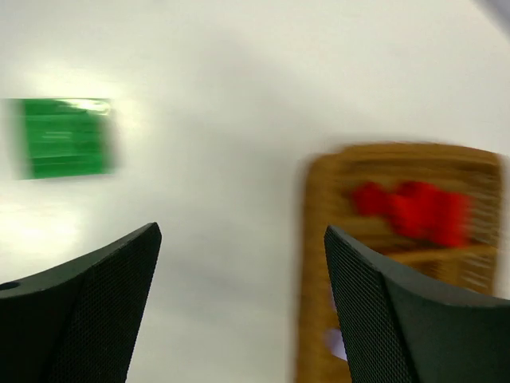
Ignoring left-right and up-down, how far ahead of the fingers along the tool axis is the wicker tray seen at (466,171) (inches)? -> 8.9 in
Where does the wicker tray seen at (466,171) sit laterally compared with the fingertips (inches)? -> 12.0 in to the right
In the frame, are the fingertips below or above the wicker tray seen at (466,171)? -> below
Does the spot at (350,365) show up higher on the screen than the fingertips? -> no
